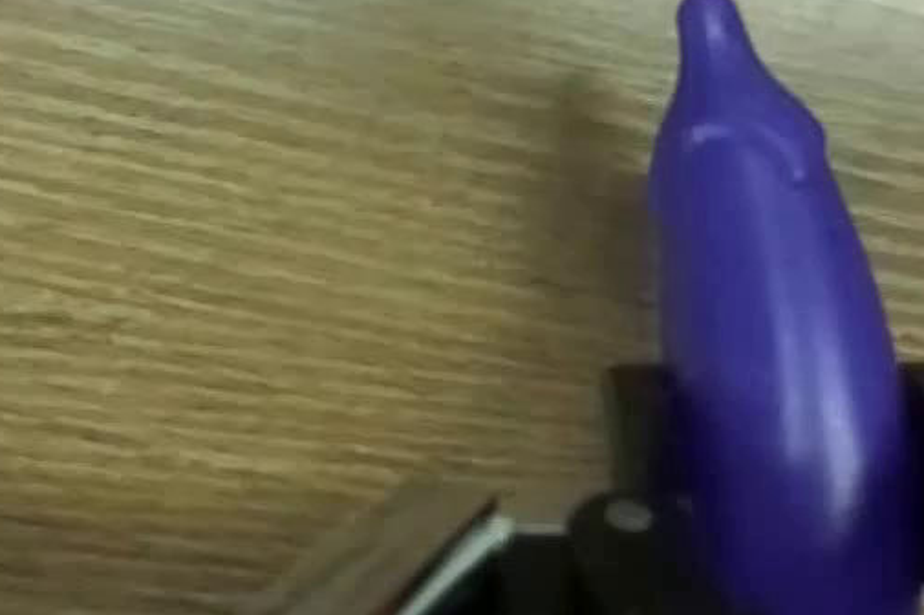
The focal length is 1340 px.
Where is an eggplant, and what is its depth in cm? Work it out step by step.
Position in the image: (780, 334)
Opposite edges: (672, 378), (889, 335)
Size in the image = √((889 − 672)² + (378 − 335)²) = 221 px
Actual size ≈ 2.6 cm
Distance from the camera = focal length × actual size ÷ size in the image = 1340 × 2.6 ÷ 221 = 15.8 cm
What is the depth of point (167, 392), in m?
0.20
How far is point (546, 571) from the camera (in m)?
0.13
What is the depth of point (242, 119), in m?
0.20
